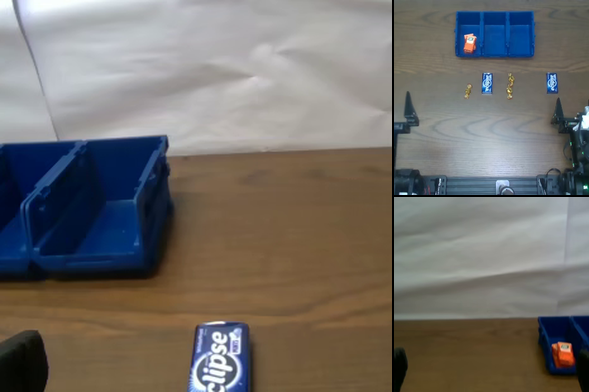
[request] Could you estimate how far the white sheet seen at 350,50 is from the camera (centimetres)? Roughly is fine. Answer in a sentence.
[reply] The range from the camera to the white sheet seen at 350,50 is 51 centimetres.
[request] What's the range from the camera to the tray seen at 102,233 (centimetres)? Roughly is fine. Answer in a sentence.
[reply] As far as I can tell, the tray seen at 102,233 is 46 centimetres from the camera.
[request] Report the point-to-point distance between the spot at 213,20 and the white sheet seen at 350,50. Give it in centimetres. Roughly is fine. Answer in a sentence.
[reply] A string stretched from the spot at 213,20 to the white sheet seen at 350,50 would measure 18 centimetres.
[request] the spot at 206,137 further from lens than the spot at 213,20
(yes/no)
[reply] yes
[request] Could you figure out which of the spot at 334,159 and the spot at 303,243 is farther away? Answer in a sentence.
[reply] Of the spot at 334,159 and the spot at 303,243, the one with the larger depth is the spot at 334,159.
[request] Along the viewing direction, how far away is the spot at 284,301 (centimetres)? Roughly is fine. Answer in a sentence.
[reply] Seen from the camera, the spot at 284,301 lies at a depth of 34 centimetres.
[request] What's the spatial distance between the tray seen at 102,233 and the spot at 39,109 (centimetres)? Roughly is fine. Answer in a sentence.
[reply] The segment joining the tray seen at 102,233 and the spot at 39,109 has a length of 25 centimetres.
